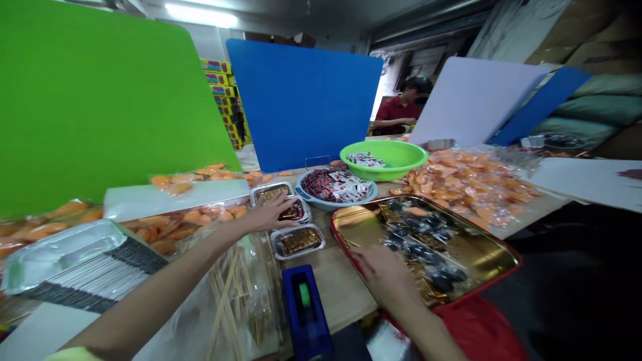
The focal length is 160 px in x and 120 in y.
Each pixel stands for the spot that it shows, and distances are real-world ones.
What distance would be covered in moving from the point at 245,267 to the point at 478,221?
0.73 metres

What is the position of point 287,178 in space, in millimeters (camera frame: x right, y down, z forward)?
(-130, -14, 781)

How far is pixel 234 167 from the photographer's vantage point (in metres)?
0.72

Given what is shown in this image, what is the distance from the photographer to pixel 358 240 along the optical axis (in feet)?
1.49

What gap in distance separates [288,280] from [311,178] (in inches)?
16.28

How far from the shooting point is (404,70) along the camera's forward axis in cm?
601.1

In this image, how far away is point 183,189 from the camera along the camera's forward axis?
19.01 inches

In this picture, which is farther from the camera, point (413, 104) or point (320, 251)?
point (413, 104)

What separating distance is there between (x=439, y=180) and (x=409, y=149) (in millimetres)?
259

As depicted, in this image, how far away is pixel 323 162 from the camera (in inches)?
34.99

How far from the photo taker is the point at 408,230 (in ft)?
1.52

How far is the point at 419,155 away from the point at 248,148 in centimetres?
77.2

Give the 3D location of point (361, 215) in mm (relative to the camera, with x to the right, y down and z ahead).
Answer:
(172, 167, 561)

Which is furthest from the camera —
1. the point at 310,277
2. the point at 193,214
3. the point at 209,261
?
the point at 193,214

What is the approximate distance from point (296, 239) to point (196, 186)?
392 mm

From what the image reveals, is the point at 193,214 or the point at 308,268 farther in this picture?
the point at 193,214

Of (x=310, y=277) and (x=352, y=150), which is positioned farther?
(x=352, y=150)

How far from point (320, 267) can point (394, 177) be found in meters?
0.45

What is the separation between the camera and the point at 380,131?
186.3 centimetres

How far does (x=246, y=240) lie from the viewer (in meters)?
0.40

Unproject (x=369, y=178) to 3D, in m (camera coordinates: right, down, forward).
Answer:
(0.207, -0.011, 0.582)

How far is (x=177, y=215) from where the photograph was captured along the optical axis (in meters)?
0.49

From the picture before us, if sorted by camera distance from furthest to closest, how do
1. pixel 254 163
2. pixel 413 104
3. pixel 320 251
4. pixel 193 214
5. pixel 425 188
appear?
pixel 413 104 > pixel 254 163 > pixel 425 188 > pixel 193 214 > pixel 320 251
